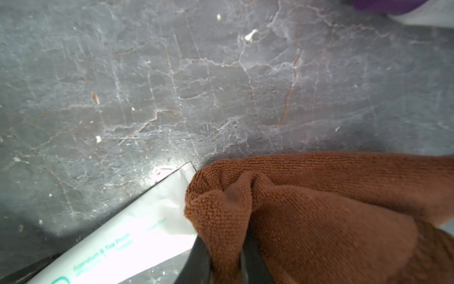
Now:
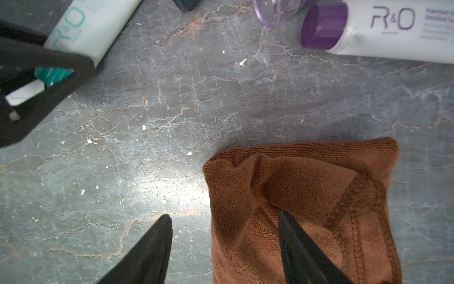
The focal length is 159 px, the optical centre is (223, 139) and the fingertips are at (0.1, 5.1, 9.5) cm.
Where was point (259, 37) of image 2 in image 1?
out of view
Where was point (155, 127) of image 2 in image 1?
[116, 138]
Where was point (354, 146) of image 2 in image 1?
[412, 171]
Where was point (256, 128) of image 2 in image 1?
[269, 139]
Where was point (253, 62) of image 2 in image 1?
[268, 35]
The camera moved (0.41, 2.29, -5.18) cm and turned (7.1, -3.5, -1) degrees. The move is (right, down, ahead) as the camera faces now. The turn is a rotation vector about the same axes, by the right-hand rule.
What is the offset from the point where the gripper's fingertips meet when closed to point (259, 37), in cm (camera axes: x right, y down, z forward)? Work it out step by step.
Same point in image 1: out of view, so can't triangulate
Depth: about 14.3 cm
Right of the camera: about 3.3 cm
Down from the camera: about -8.5 cm
From the fingertips = (right, down, depth) - fingertips = (3.3, -8.5, 14.3) - (0.1, 5.1, 9.5) = (3.2, -13.6, 4.8) cm
Between the fingers? no
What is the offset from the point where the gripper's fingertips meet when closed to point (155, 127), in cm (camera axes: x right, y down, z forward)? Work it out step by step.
Same point in image 1: (116, 138)
Lens distortion: small
Without the rotation = (116, 138) rotated by (-7.1, 3.5, 1) degrees = (129, 156)
Disparity in y = 156 - 127 = 29 px
Pixels from centre = 156 - 139 = 17 px
Depth = (focal length * move down - pixels from centre * move ahead) / disparity = (159 * 2.29 - 17 * (-5.18)) / 29 = (364.11 - (-88.06)) / 29 = 452.17 / 29 = 15.6 cm
Right of the camera = (x - centre x) * depth / focal length = (155 - 223) * 15.6 / 159 = -6.7 cm
Down from the camera = (y - centre y) * depth / focal length = (127 - 139) * 15.6 / 159 = -1.2 cm
From the fingertips = (right, down, depth) - fingertips = (-6.7, -1.2, 15.6) - (0.1, 5.1, 9.5) = (-6.8, -6.3, 6.1) cm
Between the fingers? no
